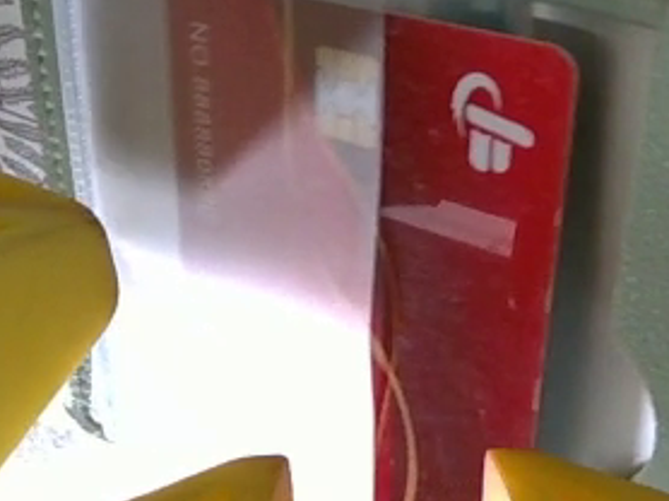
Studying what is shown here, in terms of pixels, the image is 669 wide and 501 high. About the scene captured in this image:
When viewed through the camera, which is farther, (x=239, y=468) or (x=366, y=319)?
(x=366, y=319)

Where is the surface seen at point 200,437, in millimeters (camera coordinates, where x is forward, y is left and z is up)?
(169, 23, -32)

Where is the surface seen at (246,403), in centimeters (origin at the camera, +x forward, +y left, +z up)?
(15.3, 1.4, -2.4)

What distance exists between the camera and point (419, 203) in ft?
0.352

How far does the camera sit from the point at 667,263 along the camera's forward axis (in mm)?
102

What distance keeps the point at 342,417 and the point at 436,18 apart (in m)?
0.062

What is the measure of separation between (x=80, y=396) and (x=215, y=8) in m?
0.103

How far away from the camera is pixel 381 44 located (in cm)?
10.2

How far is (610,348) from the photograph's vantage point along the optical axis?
11.2 cm

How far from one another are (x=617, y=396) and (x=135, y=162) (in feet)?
0.252

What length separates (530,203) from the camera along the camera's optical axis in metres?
0.098

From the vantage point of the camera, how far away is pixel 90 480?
0.678 feet

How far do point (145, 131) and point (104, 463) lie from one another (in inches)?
3.46

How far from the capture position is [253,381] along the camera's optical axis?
149 millimetres

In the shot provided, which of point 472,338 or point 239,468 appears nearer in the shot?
point 239,468

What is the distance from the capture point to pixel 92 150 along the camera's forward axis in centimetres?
15.0

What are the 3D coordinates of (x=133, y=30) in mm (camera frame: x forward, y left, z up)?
(133, 29, 31)

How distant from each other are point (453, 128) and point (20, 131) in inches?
4.02

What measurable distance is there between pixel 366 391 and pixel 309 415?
0.70 inches

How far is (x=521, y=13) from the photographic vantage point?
102mm
